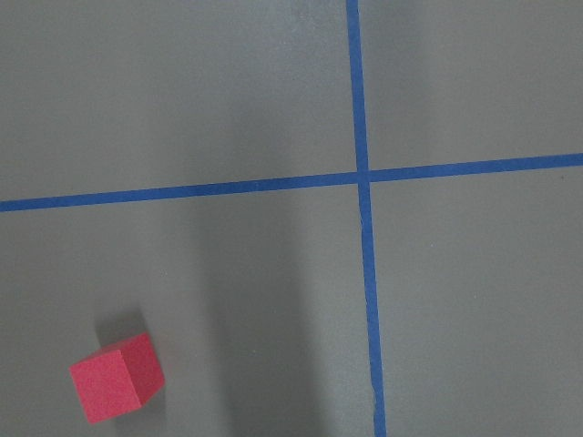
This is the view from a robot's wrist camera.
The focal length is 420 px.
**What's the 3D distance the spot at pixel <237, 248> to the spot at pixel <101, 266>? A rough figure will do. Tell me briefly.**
131 millimeters or so.

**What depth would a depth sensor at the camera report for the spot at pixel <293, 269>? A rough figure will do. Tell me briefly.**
Roughly 372 millimeters from the viewpoint.

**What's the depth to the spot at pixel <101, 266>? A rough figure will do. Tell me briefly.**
392 millimeters, roughly.

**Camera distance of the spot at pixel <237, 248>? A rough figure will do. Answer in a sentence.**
It's 377 millimeters away.

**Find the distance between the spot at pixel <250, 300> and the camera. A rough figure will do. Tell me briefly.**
Looks like 377 millimeters.

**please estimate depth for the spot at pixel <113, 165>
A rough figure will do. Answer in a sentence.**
It's 387 millimeters away.

